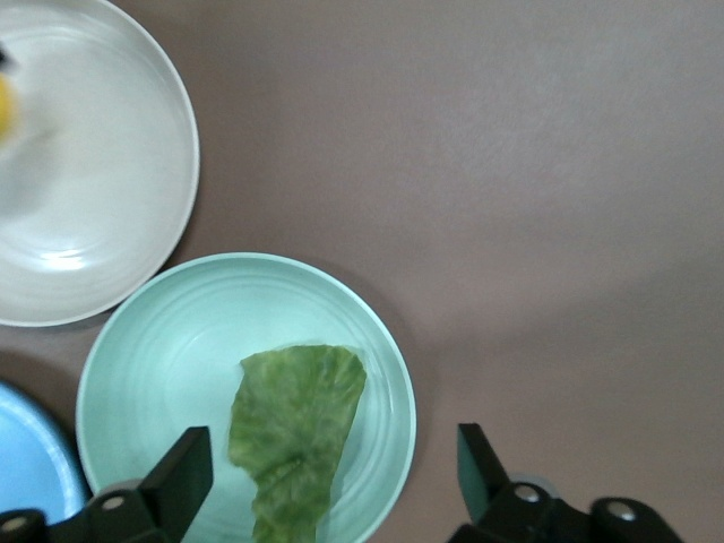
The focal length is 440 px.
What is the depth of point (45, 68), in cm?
25.3
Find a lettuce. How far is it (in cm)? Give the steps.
Location: (296, 424)
Edges: (230, 430), (342, 453)
Size in the image = √((342 - 230)² + (453 - 430)²) = 114 px
Physical size ≈ 6.8 cm
Distance from the camera = focal length × physical size / size in the image = 440 × 6.8 / 114 = 26.2 cm
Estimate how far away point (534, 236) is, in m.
0.265
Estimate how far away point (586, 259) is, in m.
0.265
